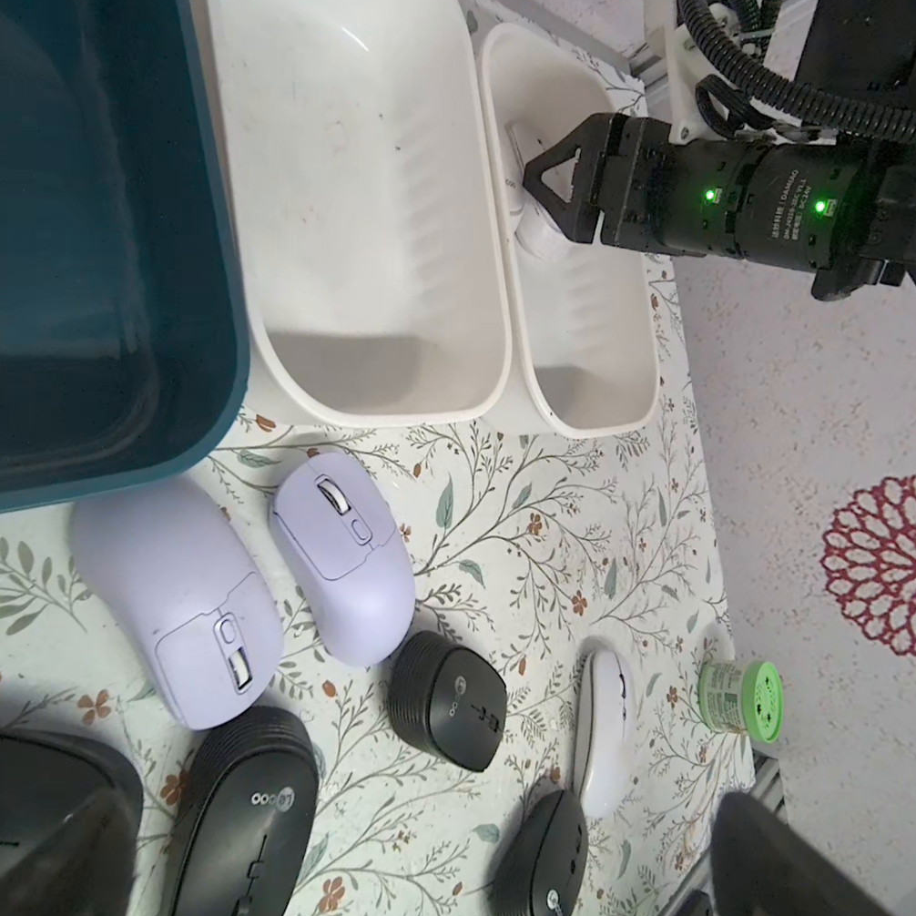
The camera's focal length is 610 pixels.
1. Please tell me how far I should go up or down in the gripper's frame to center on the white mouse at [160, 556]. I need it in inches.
Down 1.9 inches
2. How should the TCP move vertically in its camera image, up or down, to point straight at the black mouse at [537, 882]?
Down
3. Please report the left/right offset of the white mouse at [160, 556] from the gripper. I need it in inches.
Left 4.2 inches
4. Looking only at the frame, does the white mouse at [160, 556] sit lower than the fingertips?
No
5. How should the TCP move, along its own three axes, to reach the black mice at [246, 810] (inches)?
Left 3.1 inches, down 5.7 inches, forward 4.3 inches
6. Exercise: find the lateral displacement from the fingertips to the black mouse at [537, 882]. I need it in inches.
Right 2.6 inches
